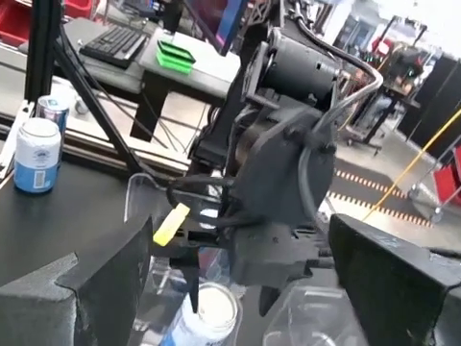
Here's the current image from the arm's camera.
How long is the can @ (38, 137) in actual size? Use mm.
129 mm.
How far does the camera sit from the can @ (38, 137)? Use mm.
500 mm.
